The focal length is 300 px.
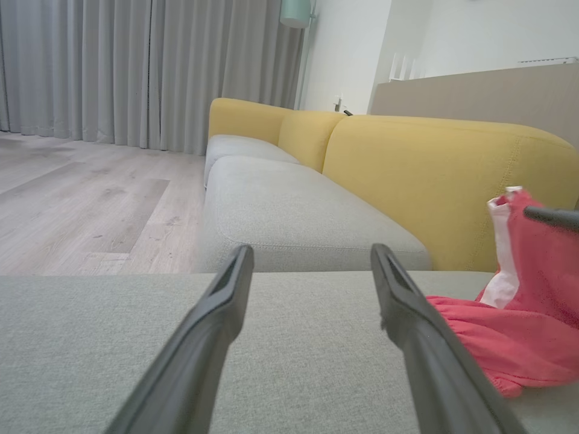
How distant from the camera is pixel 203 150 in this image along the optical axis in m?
3.594

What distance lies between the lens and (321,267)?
0.637 m

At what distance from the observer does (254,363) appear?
0.807 ft

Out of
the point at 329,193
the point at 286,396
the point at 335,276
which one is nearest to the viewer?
the point at 286,396

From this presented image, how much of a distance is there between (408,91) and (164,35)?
2809mm

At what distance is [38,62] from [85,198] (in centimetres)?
236.9

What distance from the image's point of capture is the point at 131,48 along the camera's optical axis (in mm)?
3133

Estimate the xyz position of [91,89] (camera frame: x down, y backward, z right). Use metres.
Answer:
(-1.313, -3.161, -2.028)

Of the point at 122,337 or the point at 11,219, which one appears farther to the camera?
the point at 11,219

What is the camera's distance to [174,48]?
322.2 centimetres

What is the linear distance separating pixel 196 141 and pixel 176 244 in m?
2.532

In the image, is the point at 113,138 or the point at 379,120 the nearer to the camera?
the point at 379,120

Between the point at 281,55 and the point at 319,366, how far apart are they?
12.514 feet

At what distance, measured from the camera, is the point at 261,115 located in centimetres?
282.4

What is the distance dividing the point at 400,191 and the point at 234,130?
2.235 m

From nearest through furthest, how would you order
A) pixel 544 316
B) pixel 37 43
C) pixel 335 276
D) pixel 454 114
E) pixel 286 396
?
pixel 286 396 → pixel 544 316 → pixel 335 276 → pixel 454 114 → pixel 37 43

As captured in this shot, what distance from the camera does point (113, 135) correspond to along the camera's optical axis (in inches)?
131.40

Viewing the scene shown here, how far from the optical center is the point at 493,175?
26.18 inches

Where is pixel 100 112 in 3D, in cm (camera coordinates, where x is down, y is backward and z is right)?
(-110.1, -323.3, -198.4)

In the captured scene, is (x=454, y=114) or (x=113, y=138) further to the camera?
(x=113, y=138)

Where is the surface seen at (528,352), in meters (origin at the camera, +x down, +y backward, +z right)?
(0.121, -0.236, 0.211)

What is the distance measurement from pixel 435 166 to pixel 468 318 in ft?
2.233

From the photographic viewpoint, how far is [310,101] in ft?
9.981
